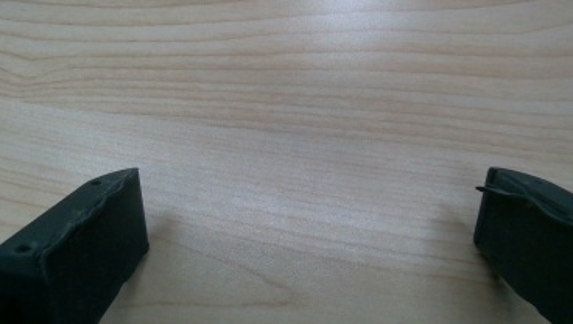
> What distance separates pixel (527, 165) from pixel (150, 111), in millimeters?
Around 133 mm.
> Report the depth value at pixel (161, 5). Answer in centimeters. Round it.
Looks like 15 cm.
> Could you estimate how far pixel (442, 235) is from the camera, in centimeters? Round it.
It's 11 cm away.
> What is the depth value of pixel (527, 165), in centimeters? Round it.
Roughly 11 cm.
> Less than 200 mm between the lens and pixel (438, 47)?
Yes.
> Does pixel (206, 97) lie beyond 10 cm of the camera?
Yes.
